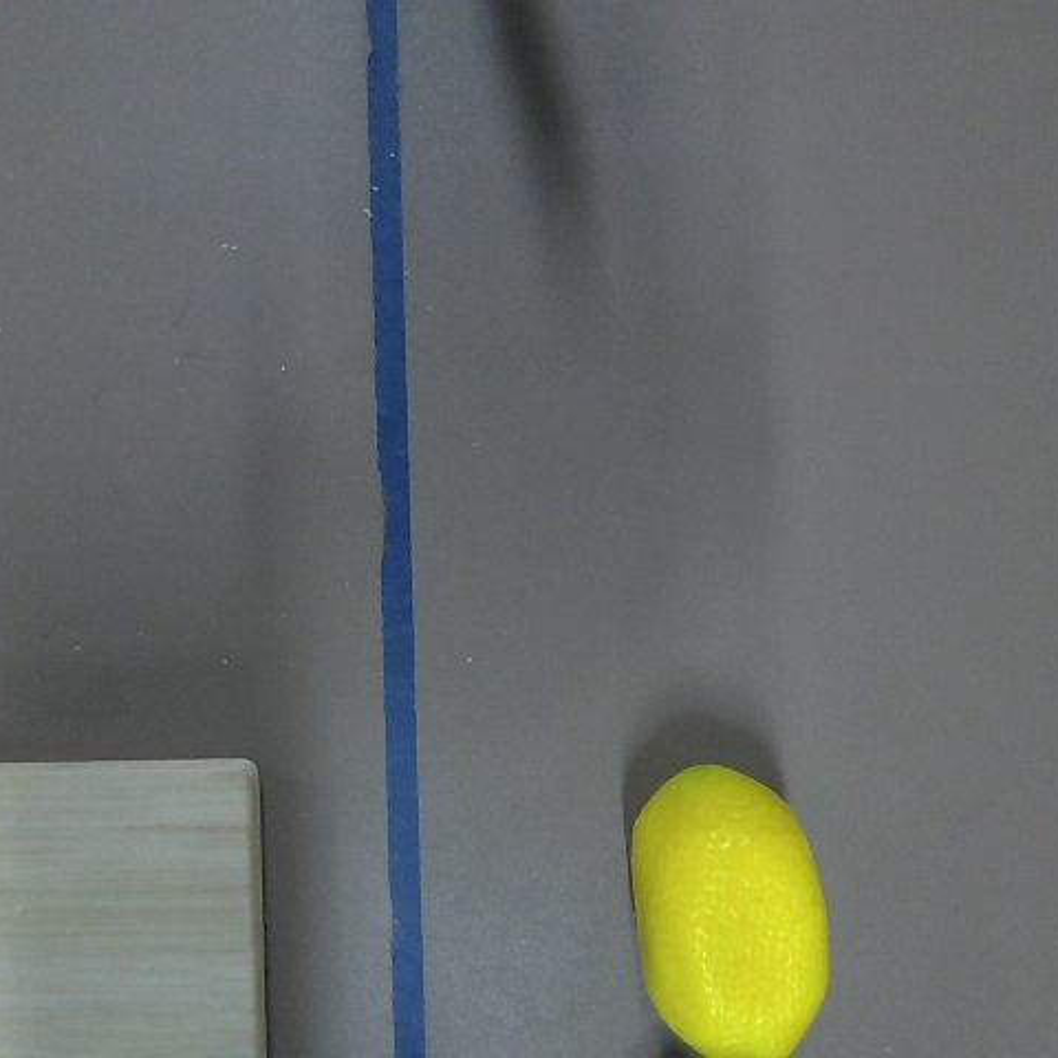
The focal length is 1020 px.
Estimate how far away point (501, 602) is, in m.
0.327
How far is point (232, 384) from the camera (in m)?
0.327
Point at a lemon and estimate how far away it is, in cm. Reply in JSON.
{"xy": [728, 898], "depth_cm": 28.4}
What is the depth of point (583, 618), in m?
0.327
